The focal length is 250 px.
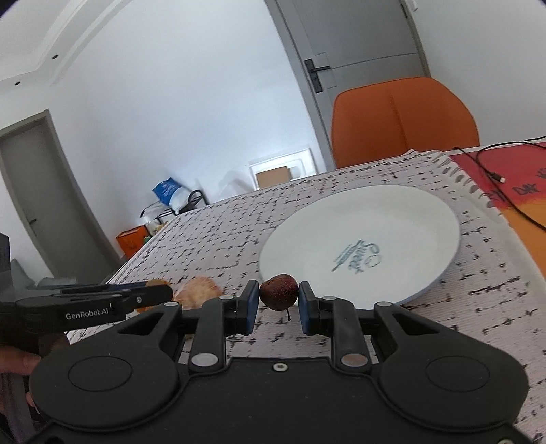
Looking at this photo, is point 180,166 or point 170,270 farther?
point 180,166

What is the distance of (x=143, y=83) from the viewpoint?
1.62 metres

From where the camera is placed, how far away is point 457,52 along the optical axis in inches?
30.93

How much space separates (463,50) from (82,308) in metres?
1.44

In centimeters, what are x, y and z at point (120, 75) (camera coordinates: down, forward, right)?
(-129.2, 159.2, -137.1)

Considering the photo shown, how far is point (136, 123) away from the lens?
1807 millimetres

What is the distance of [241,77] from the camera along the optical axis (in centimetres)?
151.4

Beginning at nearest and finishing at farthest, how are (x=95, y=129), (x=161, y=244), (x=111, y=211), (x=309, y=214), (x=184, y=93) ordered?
(x=309, y=214), (x=161, y=244), (x=184, y=93), (x=95, y=129), (x=111, y=211)

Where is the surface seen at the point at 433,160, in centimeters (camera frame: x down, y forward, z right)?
(-12.2, 40.2, 28.5)

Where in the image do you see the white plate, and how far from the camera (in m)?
(392,218), 0.279 m

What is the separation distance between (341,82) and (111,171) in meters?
2.21

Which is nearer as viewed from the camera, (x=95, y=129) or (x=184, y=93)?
(x=184, y=93)

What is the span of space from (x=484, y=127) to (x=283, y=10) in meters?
1.37

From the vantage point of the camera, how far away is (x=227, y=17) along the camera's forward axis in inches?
50.60

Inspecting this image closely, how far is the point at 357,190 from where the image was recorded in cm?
31.9

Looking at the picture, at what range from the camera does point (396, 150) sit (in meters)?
0.69

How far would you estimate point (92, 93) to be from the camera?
5.561 feet

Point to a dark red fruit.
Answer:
[278, 291]

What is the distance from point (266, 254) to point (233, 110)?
164.9cm
